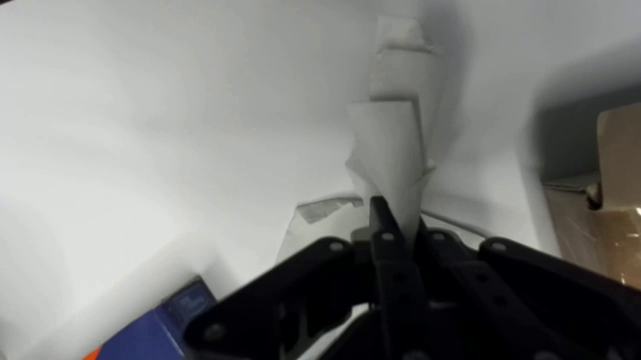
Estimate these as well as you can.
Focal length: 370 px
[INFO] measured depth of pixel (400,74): 0.155 m
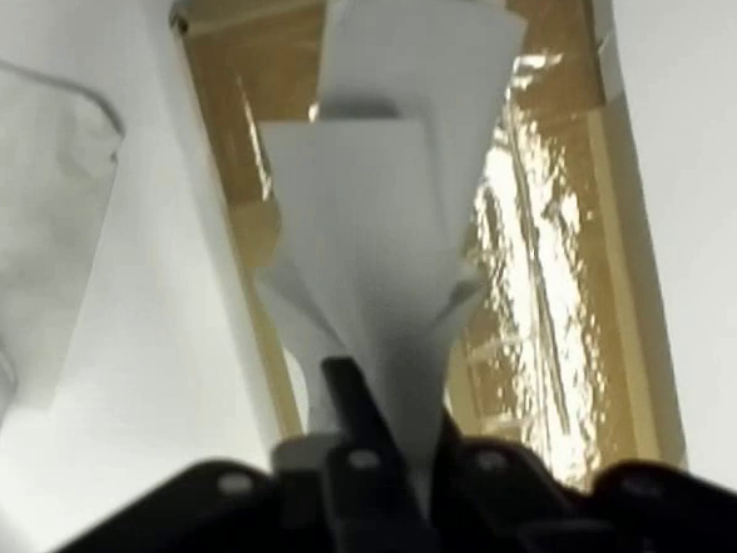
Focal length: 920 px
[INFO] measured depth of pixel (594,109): 0.288 m
